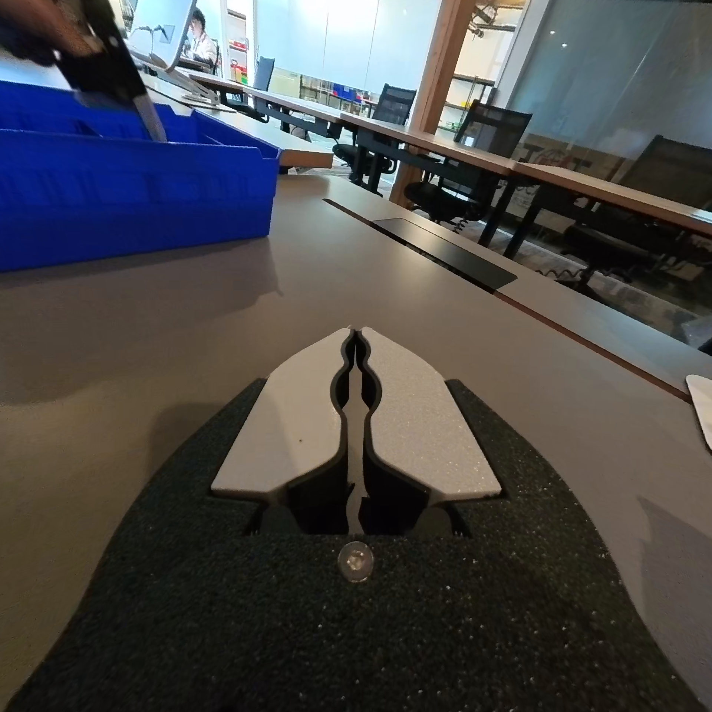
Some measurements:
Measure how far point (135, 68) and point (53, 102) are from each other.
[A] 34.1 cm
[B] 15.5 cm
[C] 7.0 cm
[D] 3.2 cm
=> B
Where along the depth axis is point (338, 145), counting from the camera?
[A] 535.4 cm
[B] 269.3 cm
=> B
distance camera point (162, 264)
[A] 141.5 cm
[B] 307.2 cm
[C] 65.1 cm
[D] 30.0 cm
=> D
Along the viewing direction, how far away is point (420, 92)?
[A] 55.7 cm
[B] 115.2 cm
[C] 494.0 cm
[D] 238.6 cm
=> D
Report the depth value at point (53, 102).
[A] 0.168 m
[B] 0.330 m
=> B
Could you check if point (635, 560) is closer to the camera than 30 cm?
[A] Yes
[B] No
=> A
